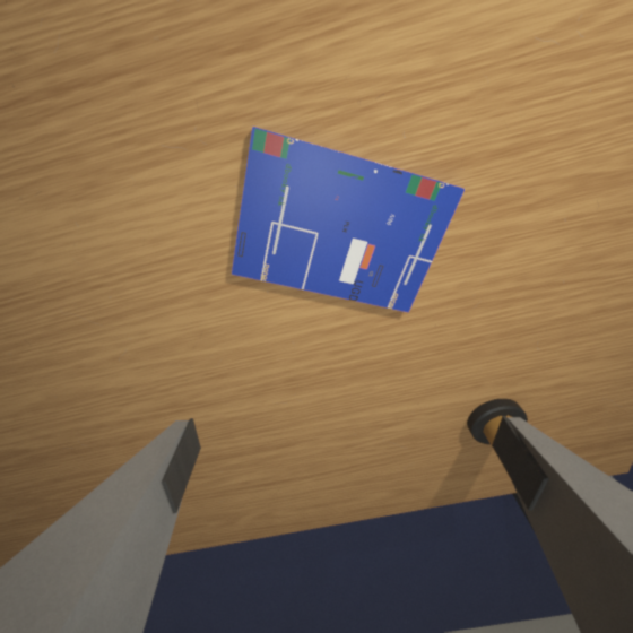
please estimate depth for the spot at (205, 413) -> ~50.8 cm.
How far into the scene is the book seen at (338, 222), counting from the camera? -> ~35.8 cm.
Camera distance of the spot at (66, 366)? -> ~45.2 cm.
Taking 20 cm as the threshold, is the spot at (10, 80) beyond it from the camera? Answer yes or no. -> Yes.
